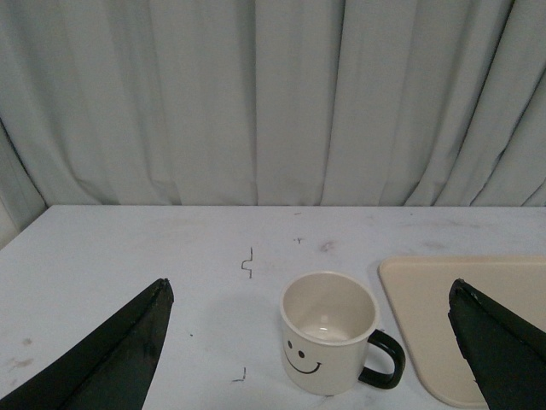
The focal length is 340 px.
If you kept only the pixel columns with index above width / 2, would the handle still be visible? Yes.
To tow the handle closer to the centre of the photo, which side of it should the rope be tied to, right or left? Left.
